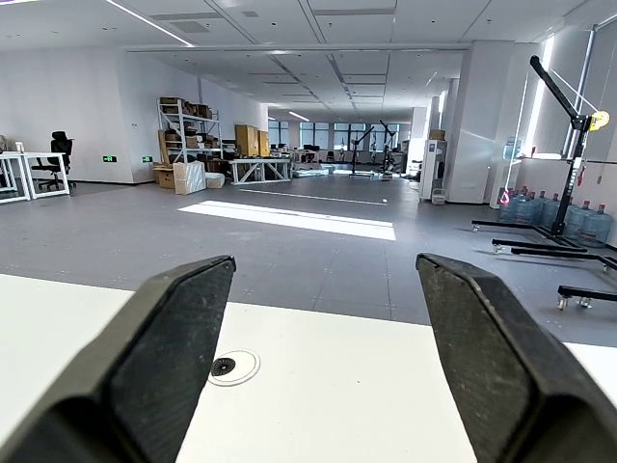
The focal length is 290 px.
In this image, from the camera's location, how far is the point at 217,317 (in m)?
0.091

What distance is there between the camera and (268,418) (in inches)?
10.80

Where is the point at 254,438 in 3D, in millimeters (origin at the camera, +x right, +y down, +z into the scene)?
(-58, 168, 255)

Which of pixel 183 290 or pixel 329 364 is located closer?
pixel 183 290

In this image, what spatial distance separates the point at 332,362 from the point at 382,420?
86 millimetres

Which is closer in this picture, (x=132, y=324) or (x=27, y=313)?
(x=132, y=324)

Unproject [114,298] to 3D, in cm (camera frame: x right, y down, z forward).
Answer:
(-32.9, 8.4, 46.6)

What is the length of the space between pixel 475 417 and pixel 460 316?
0.073ft

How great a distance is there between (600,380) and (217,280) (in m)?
0.439

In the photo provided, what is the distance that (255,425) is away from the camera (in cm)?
26.6

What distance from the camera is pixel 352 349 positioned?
368 millimetres

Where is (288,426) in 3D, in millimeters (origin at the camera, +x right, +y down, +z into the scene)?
(-29, 165, 266)

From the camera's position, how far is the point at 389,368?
0.339m

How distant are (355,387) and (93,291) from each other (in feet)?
1.487

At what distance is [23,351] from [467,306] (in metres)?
0.491

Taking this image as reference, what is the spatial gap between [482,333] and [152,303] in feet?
0.235

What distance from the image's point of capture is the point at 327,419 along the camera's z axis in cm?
27.5

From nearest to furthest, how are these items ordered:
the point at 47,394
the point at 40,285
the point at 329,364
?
the point at 47,394, the point at 329,364, the point at 40,285

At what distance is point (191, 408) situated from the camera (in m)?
0.077

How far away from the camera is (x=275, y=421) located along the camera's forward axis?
271mm

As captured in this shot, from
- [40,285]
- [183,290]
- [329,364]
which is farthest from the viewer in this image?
[40,285]

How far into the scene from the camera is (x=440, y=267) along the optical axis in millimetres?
84
